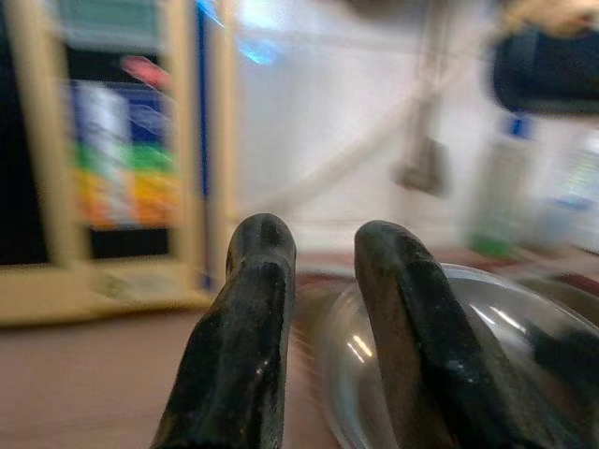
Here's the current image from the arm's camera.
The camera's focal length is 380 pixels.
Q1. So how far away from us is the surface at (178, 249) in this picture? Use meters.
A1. Approximately 0.308 m.

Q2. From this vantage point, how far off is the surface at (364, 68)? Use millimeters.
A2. Approximately 485 mm.

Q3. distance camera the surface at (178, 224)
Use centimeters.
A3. Approximately 30.2 cm.

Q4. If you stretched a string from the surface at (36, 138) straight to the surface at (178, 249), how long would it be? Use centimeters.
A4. Approximately 12.4 cm.

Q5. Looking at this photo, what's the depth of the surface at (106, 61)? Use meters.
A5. Approximately 0.255 m.

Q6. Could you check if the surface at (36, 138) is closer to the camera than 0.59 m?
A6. Yes.

